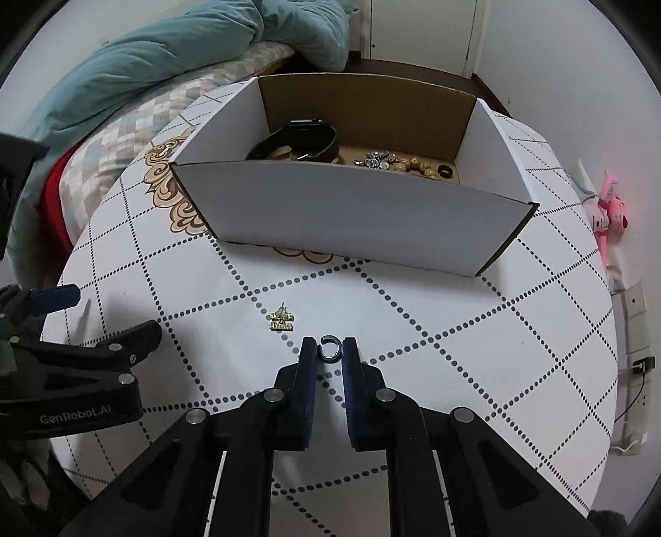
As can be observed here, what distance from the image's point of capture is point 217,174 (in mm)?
105

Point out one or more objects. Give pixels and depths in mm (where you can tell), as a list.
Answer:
- gold earring (282,321): 137 mm
- black watch (302,141): 186 mm
- round patterned table (517,351): 121 mm
- pink toy (612,211)
- teal duvet (165,54)
- dark ring (445,170)

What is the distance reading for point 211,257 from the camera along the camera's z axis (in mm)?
158

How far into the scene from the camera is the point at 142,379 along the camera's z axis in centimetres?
12.3

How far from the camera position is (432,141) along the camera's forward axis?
17.8cm

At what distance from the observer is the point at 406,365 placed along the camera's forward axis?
0.408ft

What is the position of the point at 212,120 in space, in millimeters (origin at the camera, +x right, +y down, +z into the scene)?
(-70, -97, 119)

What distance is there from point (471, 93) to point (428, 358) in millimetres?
1979

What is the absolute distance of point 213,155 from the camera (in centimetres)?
13.2

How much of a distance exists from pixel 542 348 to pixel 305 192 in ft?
0.569

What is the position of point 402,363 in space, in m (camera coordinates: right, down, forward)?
(0.038, 0.043, 0.125)

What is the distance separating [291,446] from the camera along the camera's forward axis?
6.4 centimetres

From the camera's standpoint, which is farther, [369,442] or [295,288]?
[295,288]

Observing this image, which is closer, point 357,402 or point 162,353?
point 357,402

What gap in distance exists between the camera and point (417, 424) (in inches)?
2.47

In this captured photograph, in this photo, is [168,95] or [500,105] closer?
[168,95]

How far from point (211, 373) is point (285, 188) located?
0.346 ft

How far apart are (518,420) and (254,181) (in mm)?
195
